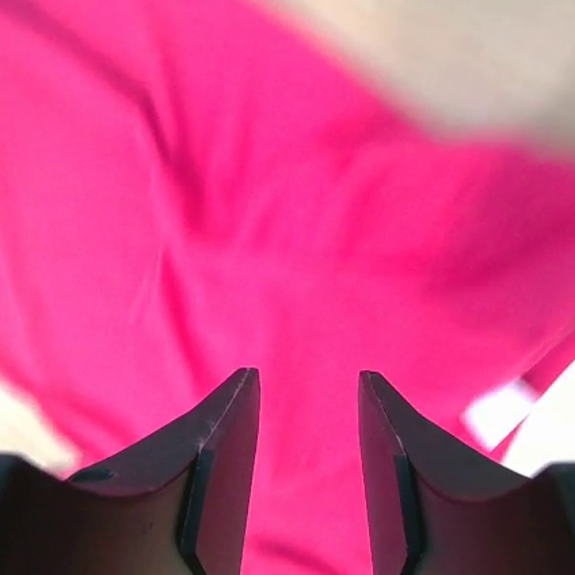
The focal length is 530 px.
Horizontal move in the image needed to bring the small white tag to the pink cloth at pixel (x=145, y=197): left.
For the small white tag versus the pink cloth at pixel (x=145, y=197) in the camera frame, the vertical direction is down.
